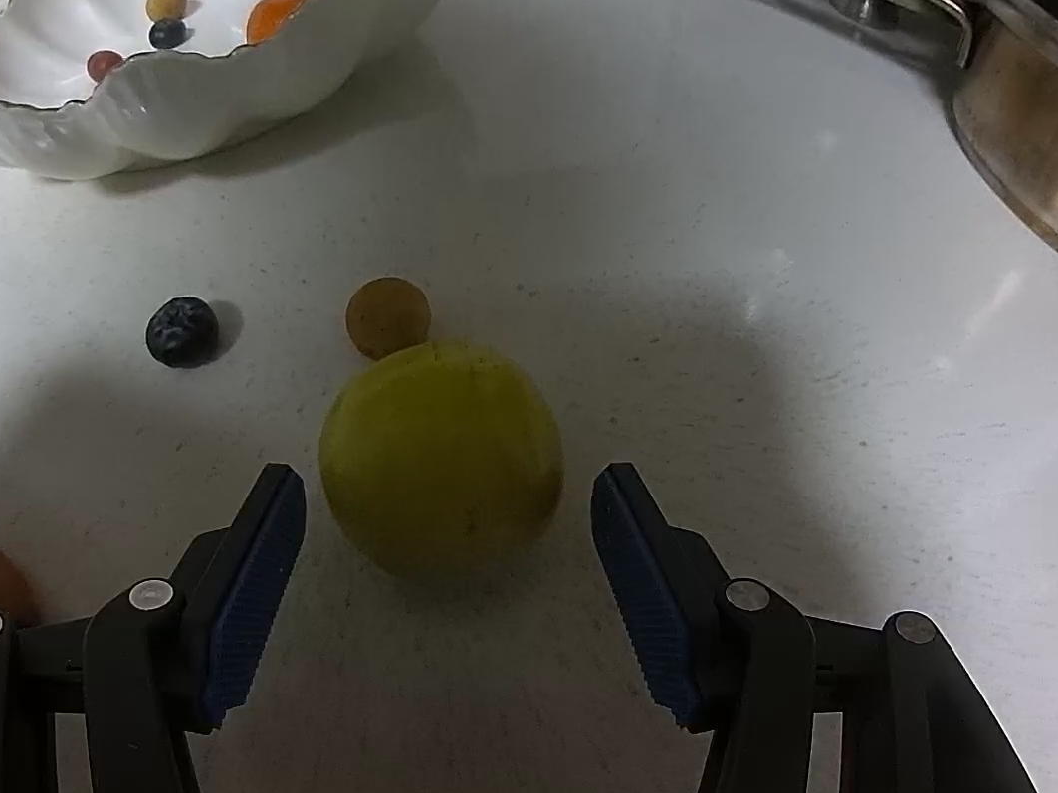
**Question:** From this photo, how wide is the round yellow-green fruit at (441,444) (inches)? Digits only.
**Answer:** 1.7

**Question:** If you measured straight from the small tan round fruit at (386,313) to the dark blue berry at (181,331) with a ruler, what would you get (inches)? Digits only.
**Answer:** 2.3

**Question:** distance from camera to the dark blue berry at (181,331) (inches)? Digits only.
**Answer:** 6.3

**Question:** What's the range from the camera to the small tan round fruit at (386,313) (inches)? Digits only.
**Answer:** 6.1

